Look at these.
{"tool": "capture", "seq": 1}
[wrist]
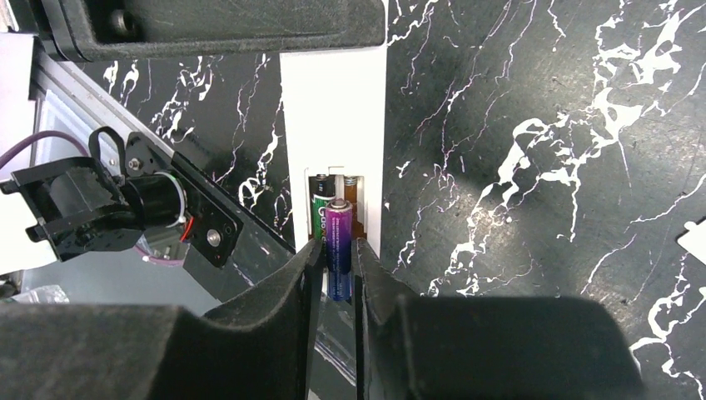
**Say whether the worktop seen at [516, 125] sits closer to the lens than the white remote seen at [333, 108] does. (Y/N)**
N

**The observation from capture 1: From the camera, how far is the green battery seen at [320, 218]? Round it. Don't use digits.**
Fourteen centimetres

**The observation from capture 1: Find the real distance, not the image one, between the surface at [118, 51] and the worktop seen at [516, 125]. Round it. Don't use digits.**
Twenty-four centimetres

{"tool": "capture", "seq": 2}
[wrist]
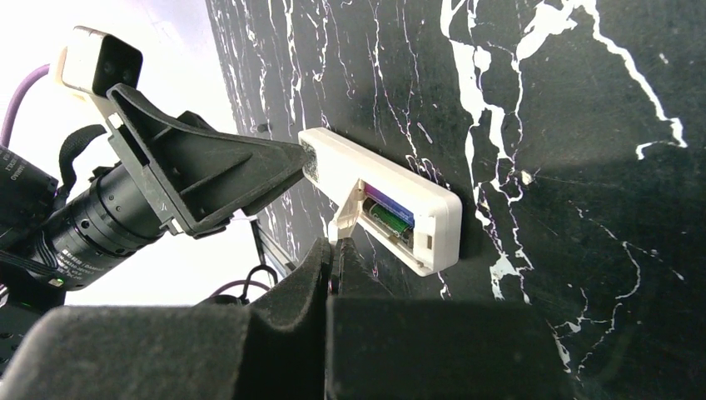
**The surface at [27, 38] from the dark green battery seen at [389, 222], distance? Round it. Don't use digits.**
Sixty-five centimetres

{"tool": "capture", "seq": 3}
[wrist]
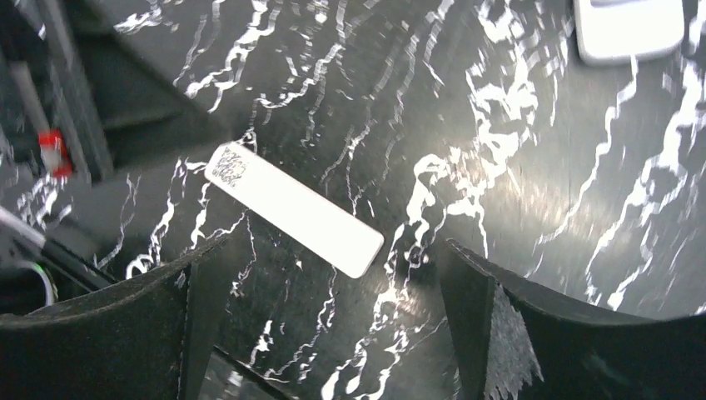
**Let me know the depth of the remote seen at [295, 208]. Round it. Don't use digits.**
Twenty-seven centimetres

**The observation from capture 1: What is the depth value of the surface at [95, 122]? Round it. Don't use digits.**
Forty-eight centimetres

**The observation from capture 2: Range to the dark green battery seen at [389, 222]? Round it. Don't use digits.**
Seventeen centimetres

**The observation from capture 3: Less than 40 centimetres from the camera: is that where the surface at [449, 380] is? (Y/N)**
Y

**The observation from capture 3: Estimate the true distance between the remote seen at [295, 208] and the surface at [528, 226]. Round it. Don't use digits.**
Sixteen centimetres

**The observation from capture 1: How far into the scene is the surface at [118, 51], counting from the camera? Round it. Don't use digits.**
Nine centimetres

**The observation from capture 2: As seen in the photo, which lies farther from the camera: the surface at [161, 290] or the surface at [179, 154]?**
The surface at [161, 290]

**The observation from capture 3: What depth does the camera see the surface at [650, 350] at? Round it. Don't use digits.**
Five centimetres

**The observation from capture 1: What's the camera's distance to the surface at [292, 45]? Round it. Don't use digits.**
Eleven centimetres

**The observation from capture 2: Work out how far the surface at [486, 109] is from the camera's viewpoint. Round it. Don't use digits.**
Thirteen centimetres

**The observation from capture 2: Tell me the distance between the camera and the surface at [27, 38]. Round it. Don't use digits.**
Fifty-two centimetres

